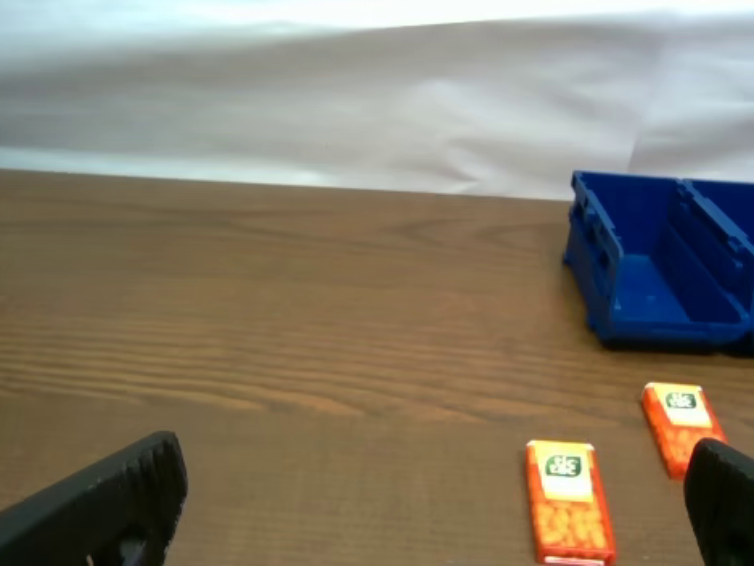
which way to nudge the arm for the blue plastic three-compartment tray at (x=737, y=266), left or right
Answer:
For the blue plastic three-compartment tray at (x=737, y=266), it's right.
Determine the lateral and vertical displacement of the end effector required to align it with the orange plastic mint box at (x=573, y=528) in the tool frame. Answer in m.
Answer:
To center the orange plastic mint box at (x=573, y=528) on the tool axis, the gripper moves 0.07 m to the right and 0.15 m down.
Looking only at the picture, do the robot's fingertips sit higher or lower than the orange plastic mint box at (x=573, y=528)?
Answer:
The robot's fingertips are higher in the picture.
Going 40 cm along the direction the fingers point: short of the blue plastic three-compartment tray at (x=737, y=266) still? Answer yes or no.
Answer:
no
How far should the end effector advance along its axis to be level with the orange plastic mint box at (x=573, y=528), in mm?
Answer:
Approximately 107 mm.
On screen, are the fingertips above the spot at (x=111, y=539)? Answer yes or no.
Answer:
Yes.
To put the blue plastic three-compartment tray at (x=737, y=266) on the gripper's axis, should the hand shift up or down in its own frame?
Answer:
In gripper coordinates, pointing straight at the blue plastic three-compartment tray at (x=737, y=266) requires the gripper to move down.
